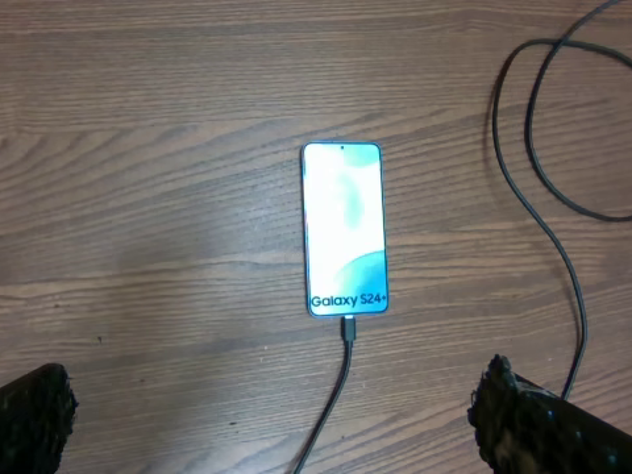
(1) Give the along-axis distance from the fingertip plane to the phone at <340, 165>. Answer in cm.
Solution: approximately 31.7 centimeters
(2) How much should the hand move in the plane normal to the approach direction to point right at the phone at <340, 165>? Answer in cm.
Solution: 5.4 centimeters to the right and 4.3 centimeters down
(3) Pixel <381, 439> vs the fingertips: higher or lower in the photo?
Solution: lower
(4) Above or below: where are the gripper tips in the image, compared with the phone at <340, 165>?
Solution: below
